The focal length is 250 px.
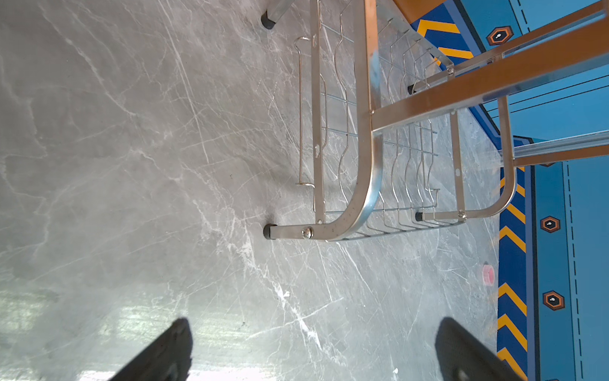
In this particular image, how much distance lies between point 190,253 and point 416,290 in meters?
0.384

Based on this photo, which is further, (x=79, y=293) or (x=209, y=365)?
(x=209, y=365)

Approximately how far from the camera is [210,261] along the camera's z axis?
241 millimetres

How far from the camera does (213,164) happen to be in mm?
249

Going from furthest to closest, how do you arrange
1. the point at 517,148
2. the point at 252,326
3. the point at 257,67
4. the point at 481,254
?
1. the point at 517,148
2. the point at 481,254
3. the point at 257,67
4. the point at 252,326

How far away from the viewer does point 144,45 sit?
22.3cm

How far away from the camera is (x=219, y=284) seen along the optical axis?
244 mm

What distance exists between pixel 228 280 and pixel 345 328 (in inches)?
7.04

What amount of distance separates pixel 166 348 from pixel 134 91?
0.209 m

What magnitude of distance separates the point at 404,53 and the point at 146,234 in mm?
501

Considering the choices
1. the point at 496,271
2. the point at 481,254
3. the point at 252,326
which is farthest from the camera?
the point at 496,271

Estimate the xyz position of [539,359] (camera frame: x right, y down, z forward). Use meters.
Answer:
(0.608, 0.407, 0.624)

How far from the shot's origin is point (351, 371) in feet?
1.100

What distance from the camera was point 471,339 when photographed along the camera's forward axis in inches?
3.14

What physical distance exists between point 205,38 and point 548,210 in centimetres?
95.8

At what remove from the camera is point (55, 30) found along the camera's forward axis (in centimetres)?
19.0

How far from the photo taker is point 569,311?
0.613 m

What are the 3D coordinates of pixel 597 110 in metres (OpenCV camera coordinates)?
(0.745, -0.189, 0.603)

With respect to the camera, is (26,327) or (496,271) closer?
(26,327)

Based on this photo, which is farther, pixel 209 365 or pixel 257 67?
pixel 257 67

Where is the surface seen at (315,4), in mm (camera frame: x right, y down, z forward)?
(11, -160, 231)

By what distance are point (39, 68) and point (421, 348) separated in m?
0.577

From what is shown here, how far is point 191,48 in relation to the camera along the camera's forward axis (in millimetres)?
245
